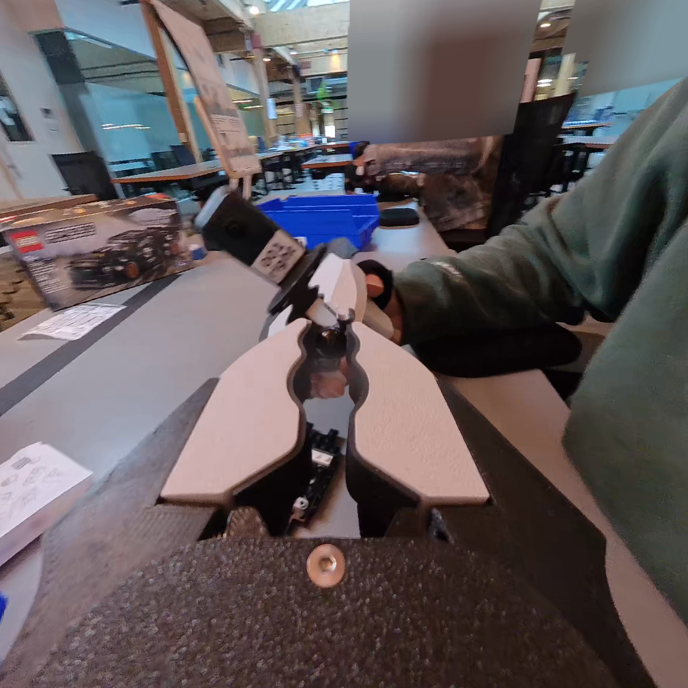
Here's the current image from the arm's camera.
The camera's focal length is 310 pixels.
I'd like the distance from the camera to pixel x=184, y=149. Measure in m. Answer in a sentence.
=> It's 4.11 m away.
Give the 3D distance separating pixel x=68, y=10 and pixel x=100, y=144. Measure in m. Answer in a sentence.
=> That's roughly 1.49 m.
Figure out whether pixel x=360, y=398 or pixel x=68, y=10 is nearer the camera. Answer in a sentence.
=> That would be pixel x=360, y=398.
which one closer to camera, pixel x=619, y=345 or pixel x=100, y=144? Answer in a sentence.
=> The nearer one is pixel x=619, y=345.
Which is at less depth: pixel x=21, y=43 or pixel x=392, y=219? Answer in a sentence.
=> It's pixel x=392, y=219.
